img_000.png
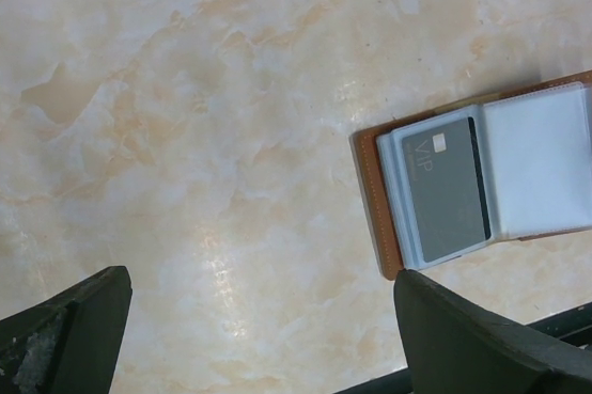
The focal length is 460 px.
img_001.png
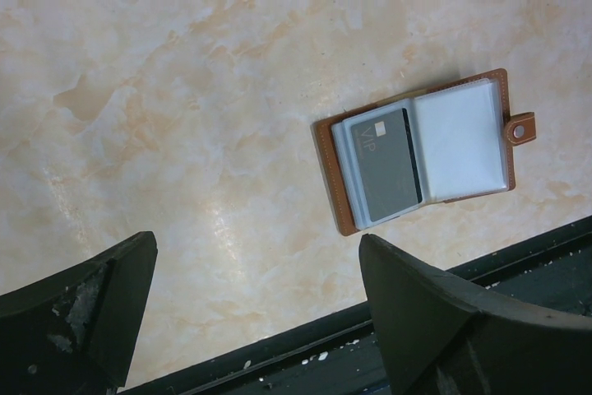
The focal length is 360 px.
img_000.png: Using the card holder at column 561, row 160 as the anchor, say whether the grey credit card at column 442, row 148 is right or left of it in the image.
left
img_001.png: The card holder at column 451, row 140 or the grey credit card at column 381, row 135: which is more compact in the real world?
grey credit card
